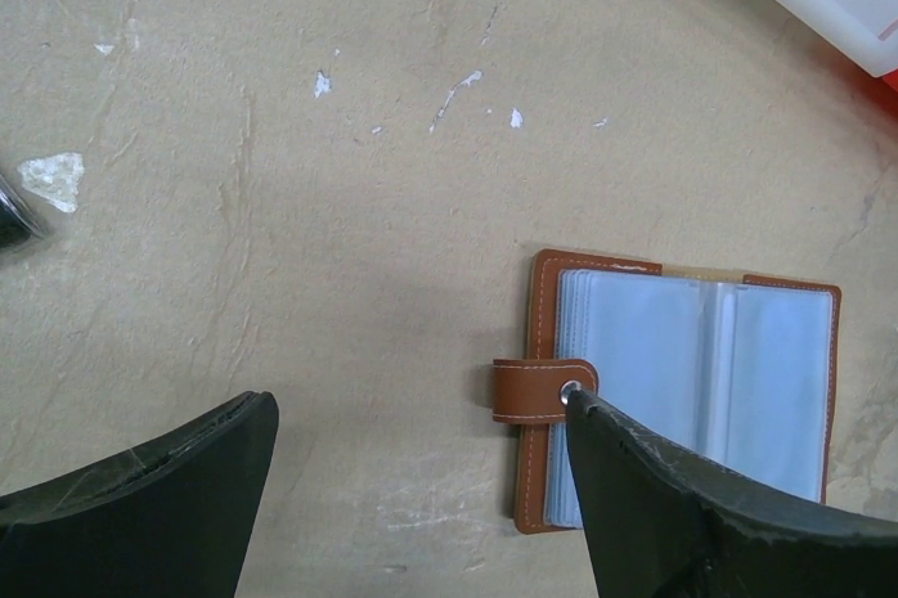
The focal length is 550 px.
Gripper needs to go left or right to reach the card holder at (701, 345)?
Right.
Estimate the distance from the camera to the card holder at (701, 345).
21.9 cm.
